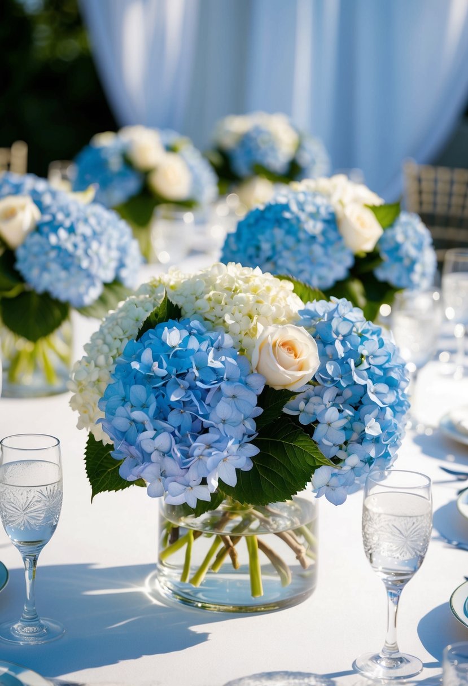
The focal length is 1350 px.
Input: the white hydrangea bloom at (x=108, y=355) or the blurred background bouquet at (x=264, y=154) nearer to camera
Output: The white hydrangea bloom
Input: Quick one: depth of the clear glass cylinder vase at (x=239, y=555)?
Output: 1.27 metres
Input: Tell me the distance from the viewpoint to the blue hydrangea bloom at (x=352, y=396).
Output: 1.19 metres
Input: For this image, determine the depth of the wine glass at (x=394, y=553).
Output: 1.13 metres
Input: Depth of the bouquet of blue hydrangeas at (x=237, y=403) from the viewer?
Output: 1.15 metres
Input: Is the surface at (x=237, y=368) less than 3 metres away from where the picture was taken?
Output: Yes
Input: How much distance separates the camera from the surface at (x=215, y=300)?
Output: 1.23 metres
